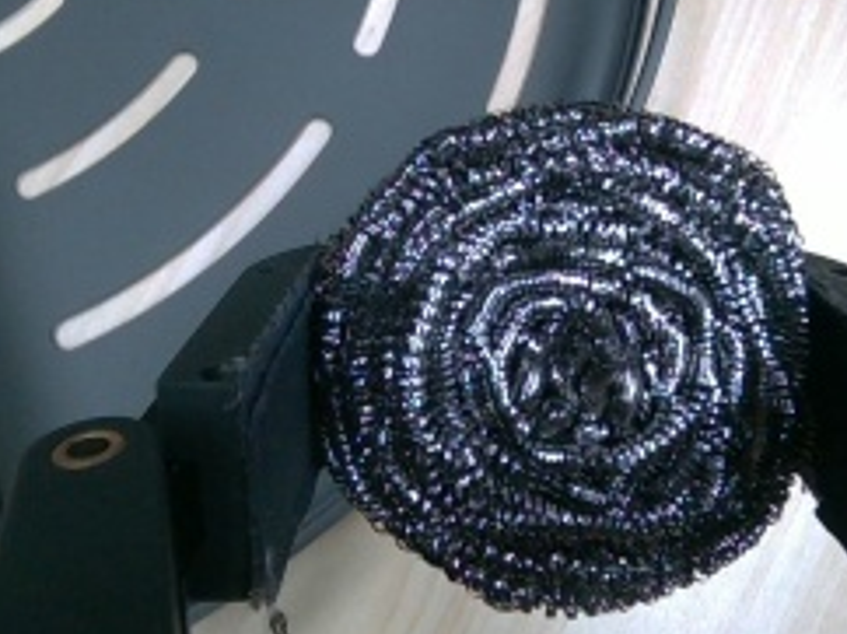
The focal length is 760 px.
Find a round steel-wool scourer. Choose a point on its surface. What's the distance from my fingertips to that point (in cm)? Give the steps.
Where the fingertips would meet: at (544, 303), depth ≈ 11.4 cm
Round steel-wool scourer: at (565, 317), depth ≈ 8.1 cm
Ahead = object depth − fingertip depth = 8.1 − 11.4 = -3.3 cm
Right of the fingertips ≈ -0.1 cm
Down from the fingertips ≈ -0.1 cm
Straight-line distance = √(ahead² + right² + down²) = √((-3.3)² + (-0.1)² + (-0.1)²) = 3.3 cm
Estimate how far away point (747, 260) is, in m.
0.083
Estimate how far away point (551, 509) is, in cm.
8.2
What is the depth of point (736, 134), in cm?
21.2
